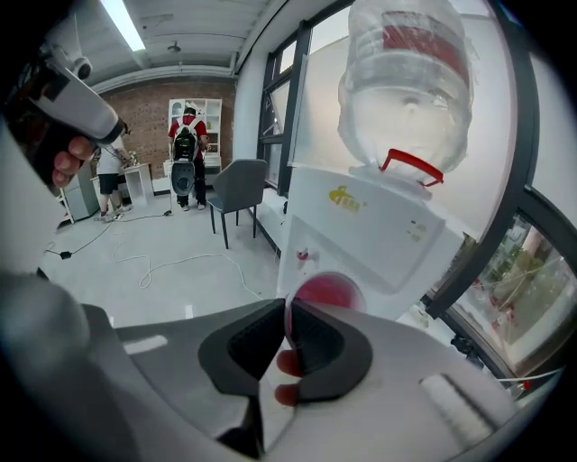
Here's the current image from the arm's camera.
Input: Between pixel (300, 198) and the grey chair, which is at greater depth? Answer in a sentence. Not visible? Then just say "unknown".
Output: The grey chair sits farther back.
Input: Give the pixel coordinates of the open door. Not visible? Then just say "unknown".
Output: unknown
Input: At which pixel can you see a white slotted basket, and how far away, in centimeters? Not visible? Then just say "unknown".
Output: unknown
